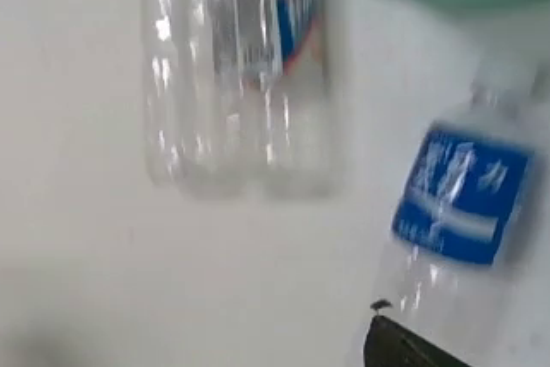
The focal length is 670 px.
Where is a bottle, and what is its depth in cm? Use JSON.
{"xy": [437, 215], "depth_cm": 36.7}
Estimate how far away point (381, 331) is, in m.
0.14
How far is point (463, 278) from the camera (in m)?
0.42
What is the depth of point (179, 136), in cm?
54.3
